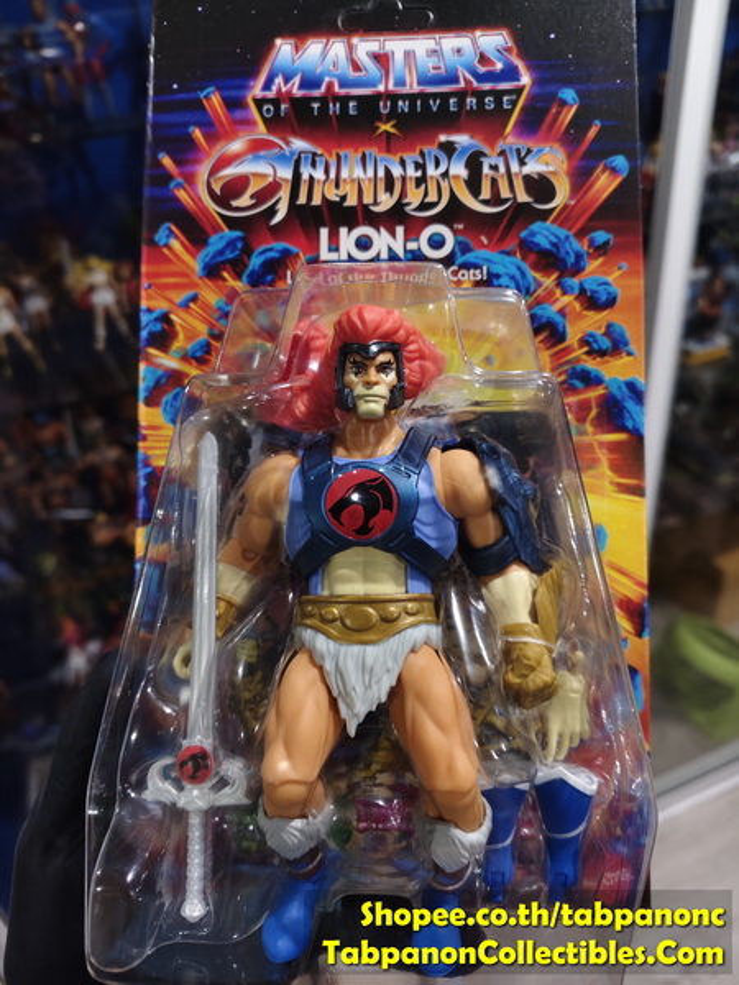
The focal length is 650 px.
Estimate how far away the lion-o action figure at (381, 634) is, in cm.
16.0
